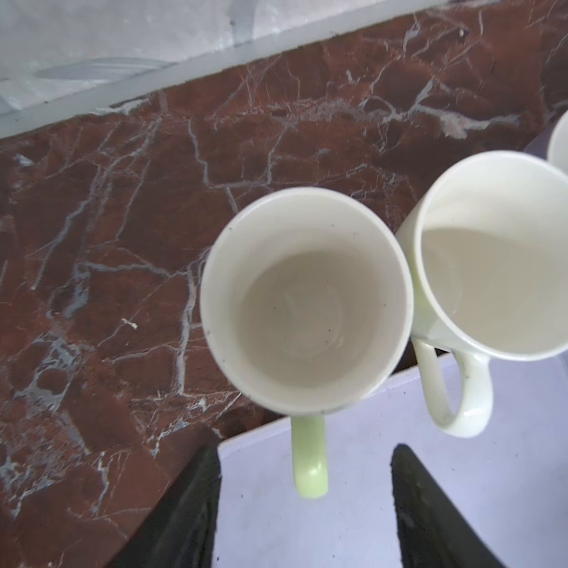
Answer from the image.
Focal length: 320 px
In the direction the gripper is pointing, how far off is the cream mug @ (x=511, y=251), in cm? 9.6 centimetres from the fingertips.
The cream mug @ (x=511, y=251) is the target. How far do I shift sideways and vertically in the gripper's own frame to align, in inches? You'd move 4.3 inches to the right and 1.0 inches up.
